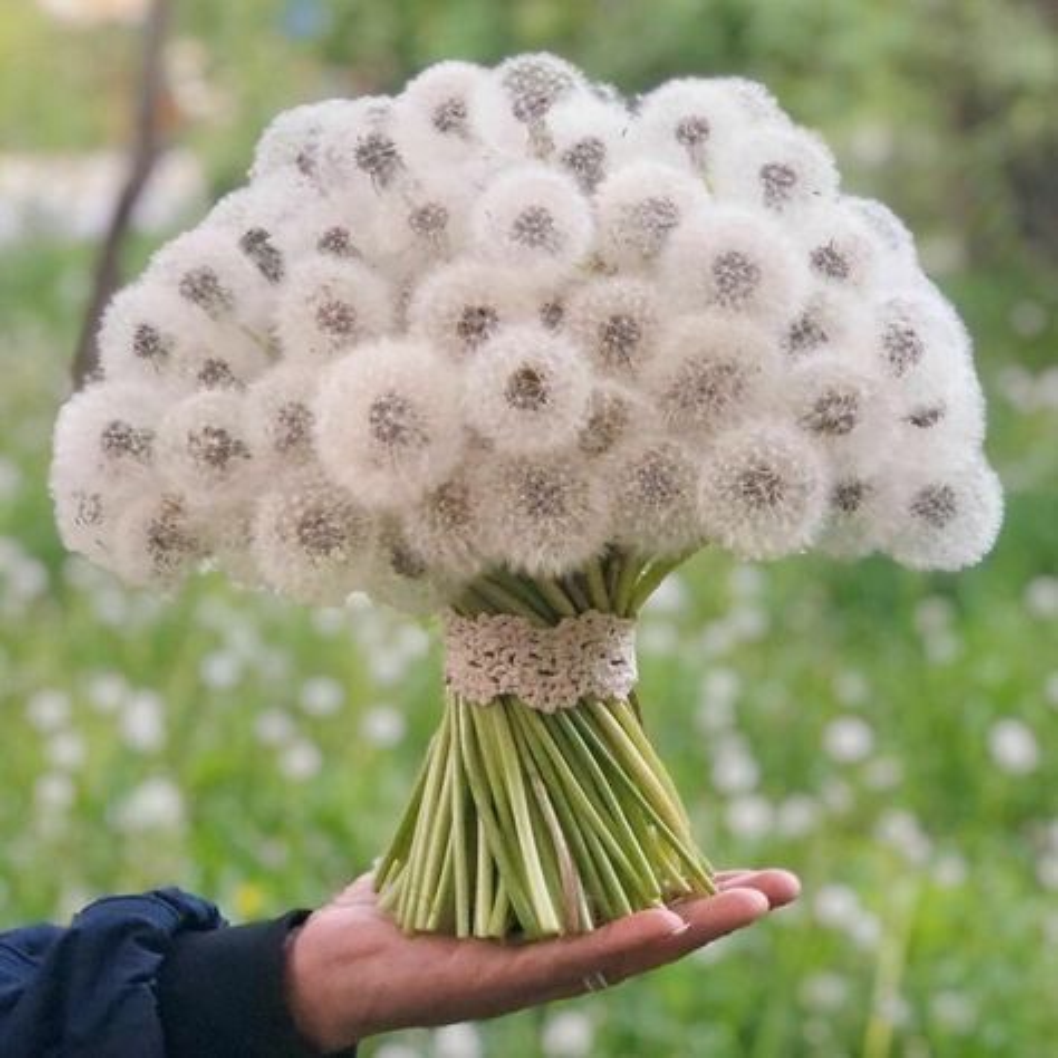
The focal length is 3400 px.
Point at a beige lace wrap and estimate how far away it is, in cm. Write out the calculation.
Position in the image: (541, 659)
Edge pixels: (445, 657), (635, 659)
Size in the image = sqrt((635 - 445)^2 + (659 - 657)^2) = 190 px
Actual size: about 6.5 cm
Depth = focal length * actual size / size in the image = 3400 * 6.5 / 190 = 116.3 cm
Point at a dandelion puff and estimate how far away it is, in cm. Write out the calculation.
Position in the image: (389, 422)
Edge pixels: (378, 505), (402, 340)
Size in the image = sqrt((402 - 378)^2 + (505 - 340)^2) = 167 px
Actual size: about 5.4 cm
Depth = focal length * actual size / size in the image = 3400 * 5.4 / 167 = 109.9 cm
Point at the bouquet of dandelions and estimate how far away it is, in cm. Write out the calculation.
Position in the image: (527, 431)
Edge pixels: (65, 532), (963, 331)
Size in the image = sqrt((963 - 65)^2 + (532 - 331)^2) = 920 px
Actual size: about 30.8 cm
Depth = focal length * actual size / size in the image = 3400 * 30.8 / 920 = 113.8 cm
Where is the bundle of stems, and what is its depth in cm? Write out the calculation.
Position in the image: (541, 793)
Edge pixels: (496, 936), (617, 552)
Size in the image = sqrt((617 - 496)^2 + (936 - 552)^2) = 403 px
Actual size: about 13.7 cm
Depth = focal length * actual size / size in the image = 3400 * 13.7 / 403 = 115.6 cm
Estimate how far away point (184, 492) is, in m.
1.15
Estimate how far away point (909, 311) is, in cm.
114.7
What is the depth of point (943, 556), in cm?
117.4
